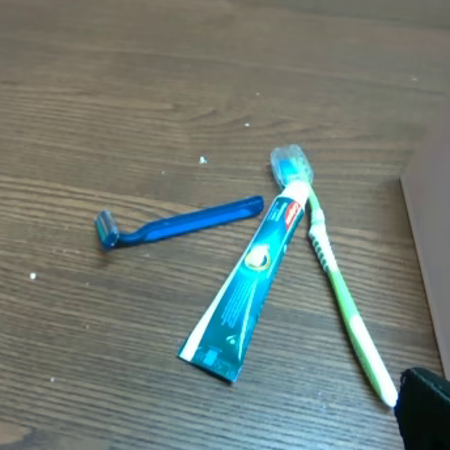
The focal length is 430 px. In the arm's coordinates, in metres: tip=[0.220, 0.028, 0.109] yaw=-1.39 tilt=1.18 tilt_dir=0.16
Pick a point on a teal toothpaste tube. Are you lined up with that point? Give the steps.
Teal toothpaste tube: at (212, 349)
Where the gripper would land if lowered vertically: below the image
Error right in the image ≈ 0.019 m
Error up in the image ≈ 0.064 m
Image right, in the arm's axes = (cos(yaw), sin(yaw)) = (cos(-1.39), sin(-1.39)) = (0.180, -0.984)
Image up, in the arm's axes = (-sin(yaw), cos(yaw)) = (0.984, 0.180)
Move = error right × image right + error up × image up = 0.019 × (0.180, -0.984) + 0.064 × (0.984, 0.180) = (0.066, -0.007) m
Target = tip + move = (0.220, 0.028) + (0.066, -0.007) = (0.286, 0.021) m
Length of the move = √(0.066² + (-0.007)²) = 0.066 m
Lined up (within 0.02 m)? 0.066 ≥ 0.02, so no
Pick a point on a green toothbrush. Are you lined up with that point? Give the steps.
Green toothbrush: at (291, 165)
Where the gripper would land if lowered vertically: below the image
Error right in the image ≈ 0.078 m
Error up in the image ≈ 0.204 m
Image right, in the arm's axes = (cos(yaw), sin(yaw)) = (cos(-1.39), sin(-1.39)) = (0.180, -0.984)
Image up, in the arm's axes = (-sin(yaw), cos(yaw)) = (0.984, 0.180)
Move = error right × image right + error up × image up = 0.078 × (0.180, -0.984) + 0.204 × (0.984, 0.180) = (0.215, -0.040) m
Target = tip + move = (0.220, 0.028) + (0.215, -0.040) = (0.435, -0.012) m
Length of the move = √(0.215² + (-0.040)²) = 0.219 m
Lined up (within 0.02 m)? 0.219 ≥ 0.02, so no
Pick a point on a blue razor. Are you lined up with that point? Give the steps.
Blue razor: at (195, 221)
Where the gripper would land if lowered vertically: below the image
Error right in the image ≈ 0.009 m
Error up in the image ≈ 0.155 m
Image right, in the arm's axes = (cos(yaw), sin(yaw)) = (cos(-1.39), sin(-1.39)) = (0.180, -0.984)
Image up, in the arm's axes = (-sin(yaw), cos(yaw)) = (0.984, 0.180)
Move = error right × image right + error up × image up = 0.009 × (0.180, -0.984) + 0.155 × (0.984, 0.180) = (0.154, 0.019) m
Target = tip + move = (0.220, 0.028) + (0.154, 0.019) = (0.374, 0.047) m
Length of the move = √(0.154² + 0.019²) = 0.155 m
Lined up (within 0.02 m)? 0.155 ≥ 0.02, so no
